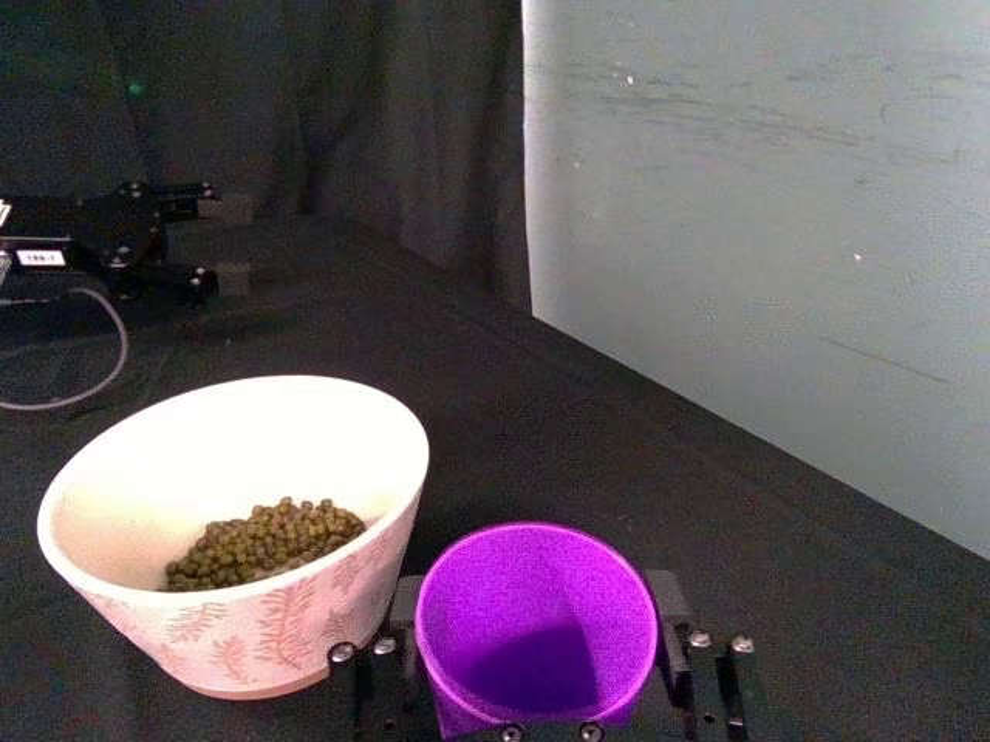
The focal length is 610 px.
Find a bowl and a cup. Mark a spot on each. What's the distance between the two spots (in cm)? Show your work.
Bowl: at (225, 449), depth ≈ 27.6 cm
Cup: at (537, 625), depth ≈ 16.4 cm
Offset across the image ≈ 13.8 cm
Depth offset = 27.6 - 16.4 = 11.2 cm
Total distance = sqrt(offset across the image^2 + depth offset^2) = sqrt(13.8^2 + 11.2^2) = 17.8 cm
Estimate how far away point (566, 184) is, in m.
0.887
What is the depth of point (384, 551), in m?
0.207
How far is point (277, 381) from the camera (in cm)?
28.0
